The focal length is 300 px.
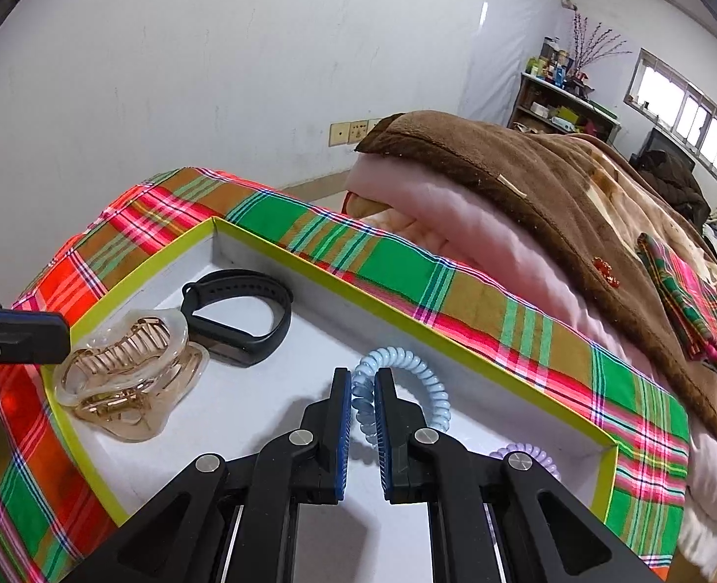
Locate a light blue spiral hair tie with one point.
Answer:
(411, 380)

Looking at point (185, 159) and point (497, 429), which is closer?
point (497, 429)

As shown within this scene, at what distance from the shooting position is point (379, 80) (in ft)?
3.081

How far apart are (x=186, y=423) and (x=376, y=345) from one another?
0.107 m

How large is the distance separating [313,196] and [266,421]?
1.088m

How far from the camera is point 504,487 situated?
0.059 metres

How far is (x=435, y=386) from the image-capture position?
133 mm

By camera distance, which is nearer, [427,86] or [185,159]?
[185,159]

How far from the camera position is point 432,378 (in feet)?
0.443

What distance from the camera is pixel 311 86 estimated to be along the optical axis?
0.806 meters

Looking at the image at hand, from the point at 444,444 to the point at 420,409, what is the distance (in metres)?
0.023

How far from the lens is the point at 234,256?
18.5cm

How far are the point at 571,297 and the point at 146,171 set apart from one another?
3.147ft

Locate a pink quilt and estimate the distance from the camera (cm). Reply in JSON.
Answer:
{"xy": [485, 227], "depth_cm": 30.2}

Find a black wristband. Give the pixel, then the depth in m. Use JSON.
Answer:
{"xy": [239, 316], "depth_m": 0.167}

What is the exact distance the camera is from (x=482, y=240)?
305 millimetres

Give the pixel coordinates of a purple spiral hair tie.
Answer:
[529,452]

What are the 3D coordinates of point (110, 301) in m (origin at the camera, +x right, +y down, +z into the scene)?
(-0.142, 0.004, 0.130)

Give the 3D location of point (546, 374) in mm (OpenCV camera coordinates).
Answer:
(120, 52, 161)

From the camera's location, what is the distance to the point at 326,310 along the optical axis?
16.5 centimetres

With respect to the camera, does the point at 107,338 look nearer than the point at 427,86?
Yes
